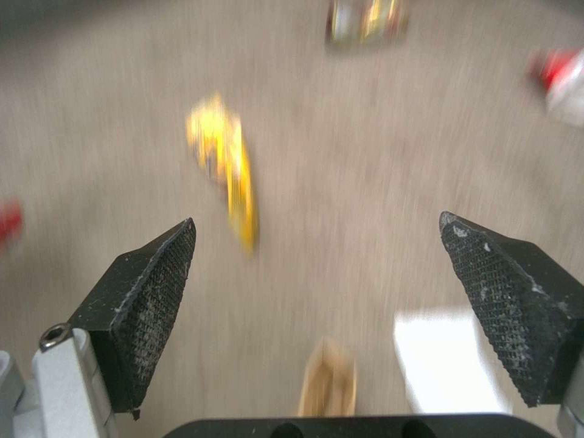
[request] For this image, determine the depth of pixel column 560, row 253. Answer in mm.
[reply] 338 mm
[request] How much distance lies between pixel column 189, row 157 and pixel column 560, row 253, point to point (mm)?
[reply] 453 mm
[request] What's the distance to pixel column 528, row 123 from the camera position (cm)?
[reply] 42.9 cm
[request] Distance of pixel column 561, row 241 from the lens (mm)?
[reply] 344 mm
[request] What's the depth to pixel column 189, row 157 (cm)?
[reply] 38.3 cm
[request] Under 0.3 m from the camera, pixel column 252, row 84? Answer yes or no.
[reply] No
